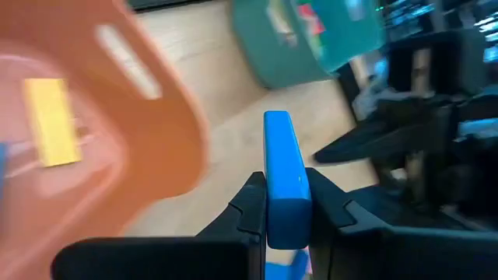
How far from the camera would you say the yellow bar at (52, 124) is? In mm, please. 204 mm
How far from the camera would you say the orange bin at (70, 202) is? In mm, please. 215 mm
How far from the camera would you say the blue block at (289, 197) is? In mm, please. 80 mm
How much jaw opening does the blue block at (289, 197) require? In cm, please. 1.4 cm
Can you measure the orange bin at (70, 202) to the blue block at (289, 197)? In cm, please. 21.9 cm
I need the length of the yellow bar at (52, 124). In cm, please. 7.1 cm
